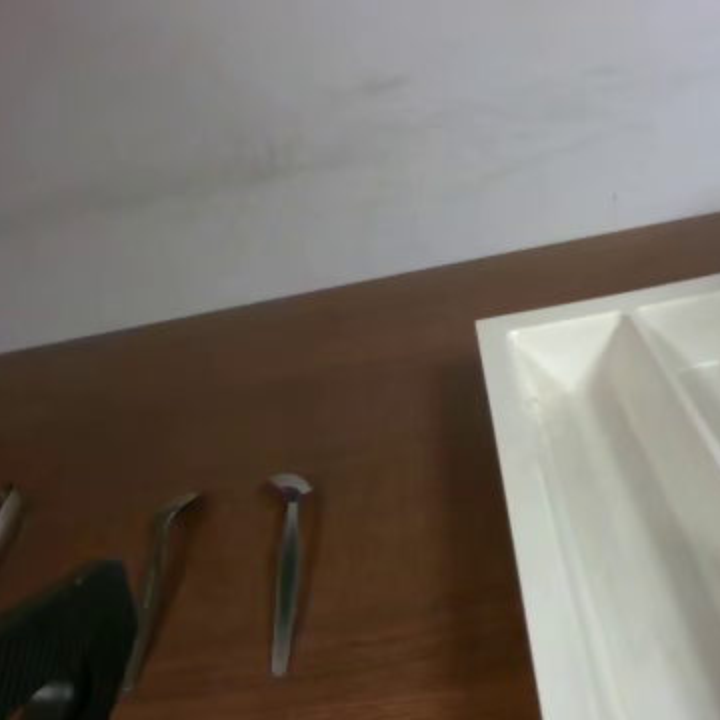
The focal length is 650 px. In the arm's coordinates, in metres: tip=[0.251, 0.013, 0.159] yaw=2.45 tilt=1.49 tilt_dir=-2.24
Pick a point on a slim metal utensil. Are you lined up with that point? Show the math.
Slim metal utensil: pixel (289, 483)
Spot straight below the gripper: below the picture
Offset right in the picture ≈ -0.127 m
Offset up in the picture ≈ 0.232 m
Picture right, in the arm's axes = (cos(yaw), sin(yaw)) = (cos(2.45), sin(2.45)) = (-0.770, 0.638)
Picture up, in the arm's axes = (-sin(yaw), cos(yaw)) = (-0.638, -0.770)
Move = offset right * picture right + offset up * picture up = -0.127 * (-0.770, 0.638) + 0.232 * (-0.638, -0.770) = (-0.050, -0.260) m
Target = tip + move = (0.251, 0.013) + (-0.050, -0.260) = (0.201, -0.247) m
Length of the move = sqrt((-0.050)^2 + (-0.260)^2) = 0.265 m
Lined up (within 0.02 m)? 0.265 >= 0.02, so no
